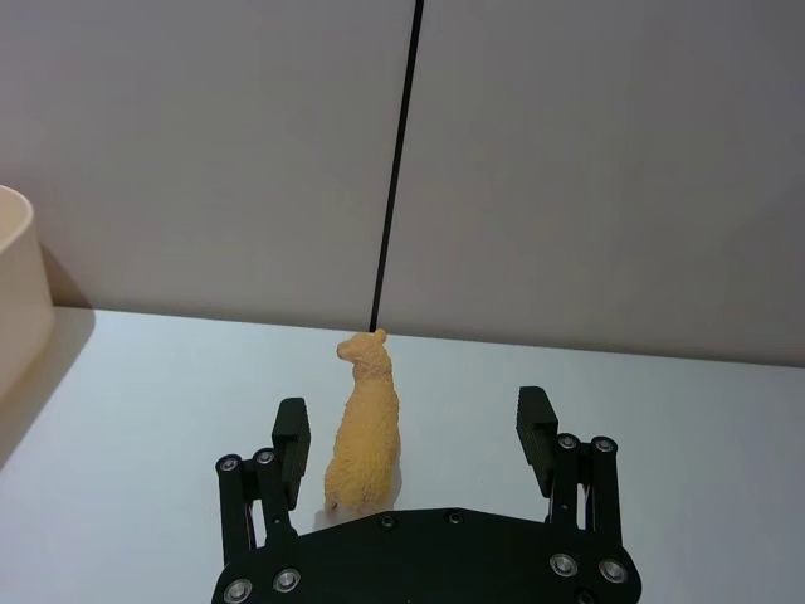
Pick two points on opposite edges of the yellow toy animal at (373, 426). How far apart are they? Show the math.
Actual span: about 2.6 cm
Endpoints: (338, 426), (399, 426)
Span in pixels = 399 - 338 = 61 px
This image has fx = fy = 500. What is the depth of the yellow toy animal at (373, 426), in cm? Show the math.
Depth = focal length * actual span / span in pixels = 500 * 2.6 / 61 = 21.3 cm
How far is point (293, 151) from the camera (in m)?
0.266
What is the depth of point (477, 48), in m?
0.233
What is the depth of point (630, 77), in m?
0.242
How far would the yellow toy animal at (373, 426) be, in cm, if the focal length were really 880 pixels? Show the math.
Depth = focal length * actual span / span in pixels = 880 * 2.6 / 61 = 37.5 cm
